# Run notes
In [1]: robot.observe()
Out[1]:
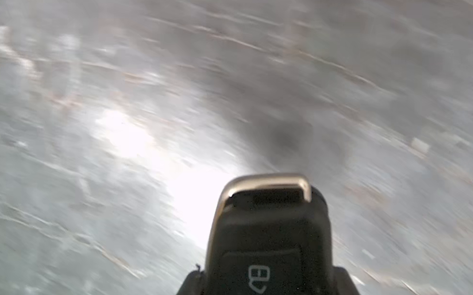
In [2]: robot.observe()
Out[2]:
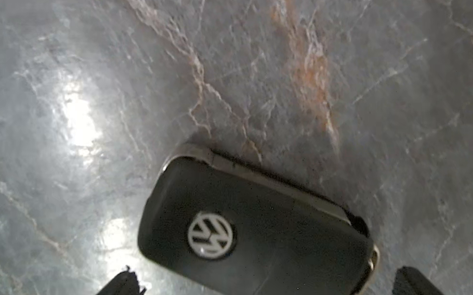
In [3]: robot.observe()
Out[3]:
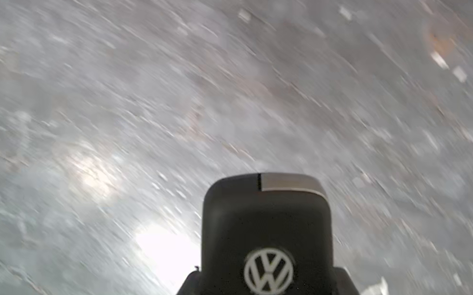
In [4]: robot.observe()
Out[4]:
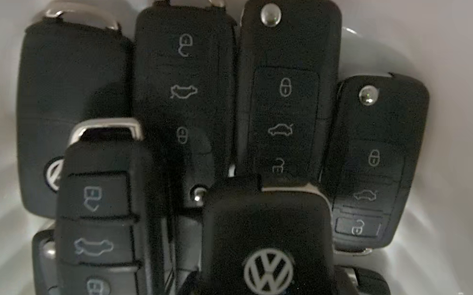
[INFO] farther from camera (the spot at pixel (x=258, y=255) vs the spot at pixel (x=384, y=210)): spot at pixel (x=384, y=210)
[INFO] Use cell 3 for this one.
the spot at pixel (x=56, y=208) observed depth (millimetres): 188
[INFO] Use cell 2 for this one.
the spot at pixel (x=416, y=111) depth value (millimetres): 93
